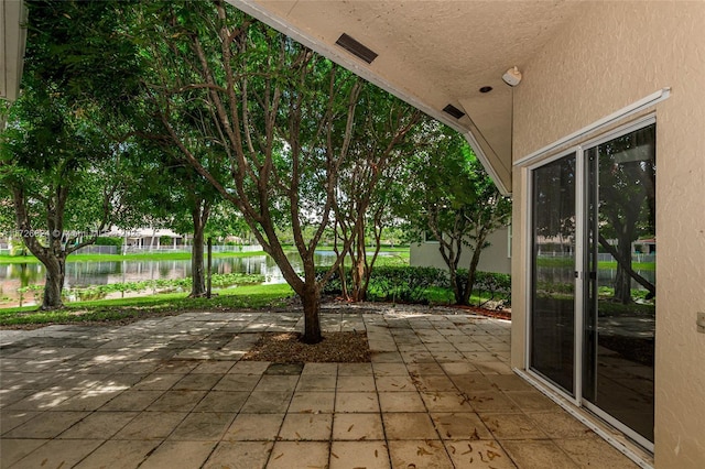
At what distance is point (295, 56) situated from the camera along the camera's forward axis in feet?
15.6

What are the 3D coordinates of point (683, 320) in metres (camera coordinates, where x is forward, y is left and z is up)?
(2.00, -1.99, -0.52)

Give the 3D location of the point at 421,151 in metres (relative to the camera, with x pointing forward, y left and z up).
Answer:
(7.73, -1.60, 1.93)

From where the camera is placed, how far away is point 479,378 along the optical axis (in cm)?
379

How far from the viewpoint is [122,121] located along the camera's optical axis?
17.1 ft

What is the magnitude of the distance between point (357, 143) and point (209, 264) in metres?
6.05

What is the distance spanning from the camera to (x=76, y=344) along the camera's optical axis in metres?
4.88

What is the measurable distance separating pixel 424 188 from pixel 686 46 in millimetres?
5682

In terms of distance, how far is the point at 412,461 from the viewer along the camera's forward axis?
2.28 m

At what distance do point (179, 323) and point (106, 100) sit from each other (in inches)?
153

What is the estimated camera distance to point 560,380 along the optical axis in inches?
131

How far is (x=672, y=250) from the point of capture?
6.84 feet

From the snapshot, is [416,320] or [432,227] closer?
[416,320]

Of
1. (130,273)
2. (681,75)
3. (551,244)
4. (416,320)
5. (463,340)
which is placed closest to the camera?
(681,75)

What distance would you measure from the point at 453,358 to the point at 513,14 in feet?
12.8

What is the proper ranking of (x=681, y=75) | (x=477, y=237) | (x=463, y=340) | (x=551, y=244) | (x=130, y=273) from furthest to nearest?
(x=130, y=273)
(x=477, y=237)
(x=463, y=340)
(x=551, y=244)
(x=681, y=75)

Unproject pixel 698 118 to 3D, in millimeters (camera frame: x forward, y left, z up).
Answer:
(1898, -1972, 661)

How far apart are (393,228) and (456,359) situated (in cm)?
607

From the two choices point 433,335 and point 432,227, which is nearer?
point 433,335

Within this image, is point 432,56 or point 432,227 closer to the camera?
point 432,56

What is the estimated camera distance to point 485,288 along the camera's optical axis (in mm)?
9727

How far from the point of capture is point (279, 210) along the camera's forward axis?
28.3 feet

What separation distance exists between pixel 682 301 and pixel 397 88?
3.42 m
